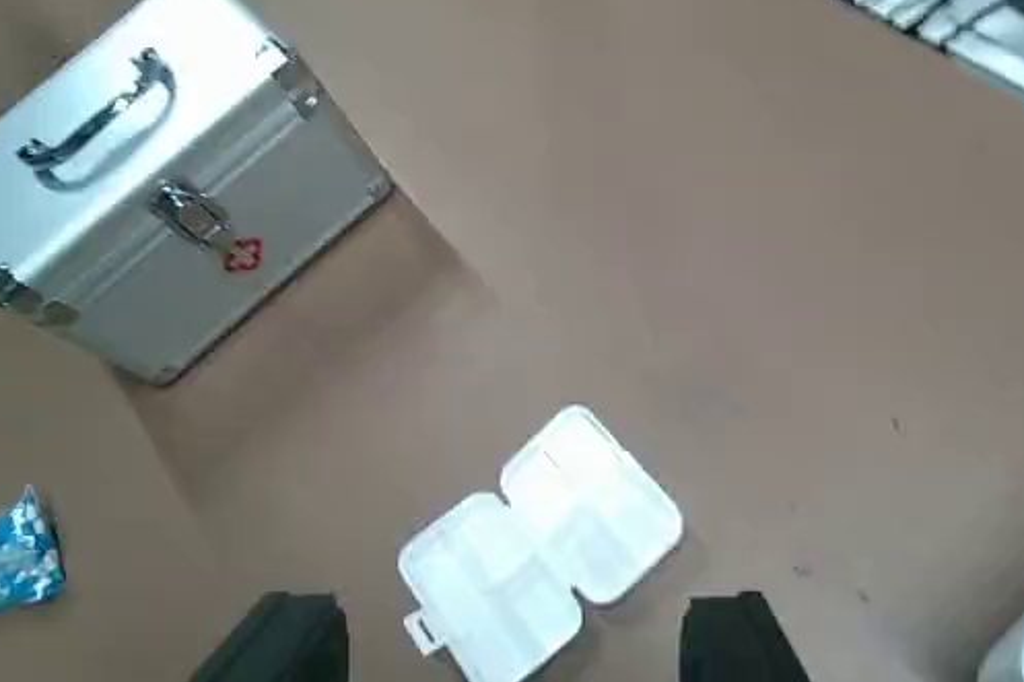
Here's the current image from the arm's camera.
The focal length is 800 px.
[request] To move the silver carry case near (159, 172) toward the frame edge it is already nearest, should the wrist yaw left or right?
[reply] right
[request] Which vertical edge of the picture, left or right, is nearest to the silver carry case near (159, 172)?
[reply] left
